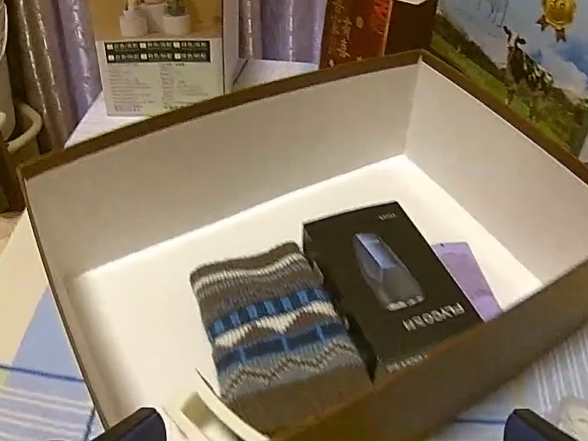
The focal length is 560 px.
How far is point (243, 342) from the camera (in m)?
0.36
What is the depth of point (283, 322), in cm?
36.6
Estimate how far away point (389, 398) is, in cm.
25.2
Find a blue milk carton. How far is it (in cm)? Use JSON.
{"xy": [563, 37], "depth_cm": 46.9}
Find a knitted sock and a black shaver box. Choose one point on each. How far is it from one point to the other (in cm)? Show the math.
Knitted sock: at (285, 357), depth ≈ 35.1 cm
Black shaver box: at (397, 299), depth ≈ 36.3 cm
Difference in the image plane ≈ 8.1 cm
Depth difference = 36.3 − 35.1 = 1.2 cm
Distance = √(difference in the image plane² + depth difference²) = √(8.1² + 1.2²) = 8.2 cm
